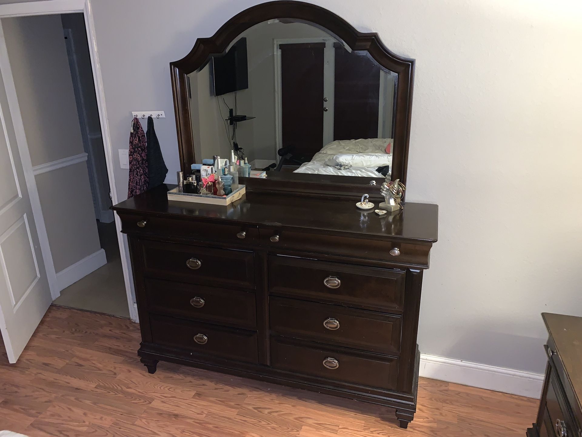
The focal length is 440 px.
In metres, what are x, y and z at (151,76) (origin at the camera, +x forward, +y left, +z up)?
(2.51, 0.80, 0.81)

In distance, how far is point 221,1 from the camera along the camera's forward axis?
2242 mm

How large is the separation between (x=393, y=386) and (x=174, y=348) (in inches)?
47.5

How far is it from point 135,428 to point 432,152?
6.56 feet

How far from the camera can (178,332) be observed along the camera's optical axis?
2.41 m

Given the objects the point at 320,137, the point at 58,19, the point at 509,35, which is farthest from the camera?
the point at 58,19

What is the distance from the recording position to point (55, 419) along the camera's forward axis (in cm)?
222

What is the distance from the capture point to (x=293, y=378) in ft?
7.36

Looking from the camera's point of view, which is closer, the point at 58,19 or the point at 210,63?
the point at 210,63

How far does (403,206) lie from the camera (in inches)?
85.1

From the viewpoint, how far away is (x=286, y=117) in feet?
7.50

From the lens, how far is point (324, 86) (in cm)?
218

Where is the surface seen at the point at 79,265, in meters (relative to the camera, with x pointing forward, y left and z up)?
(3.63, 1.75, -0.39)

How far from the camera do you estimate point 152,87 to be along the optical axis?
2.53m

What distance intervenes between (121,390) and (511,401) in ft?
6.88

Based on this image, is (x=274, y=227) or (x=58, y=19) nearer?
(x=274, y=227)

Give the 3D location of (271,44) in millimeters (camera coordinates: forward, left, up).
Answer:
(2199, 98, 872)

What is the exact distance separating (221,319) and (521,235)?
1.56 metres

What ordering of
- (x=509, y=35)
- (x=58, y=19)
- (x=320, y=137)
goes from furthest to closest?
(x=58, y=19)
(x=320, y=137)
(x=509, y=35)

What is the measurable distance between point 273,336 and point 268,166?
895mm

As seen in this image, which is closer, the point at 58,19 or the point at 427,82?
the point at 427,82

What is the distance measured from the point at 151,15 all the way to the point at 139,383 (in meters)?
2.04

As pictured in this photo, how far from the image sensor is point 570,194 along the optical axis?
2.03m
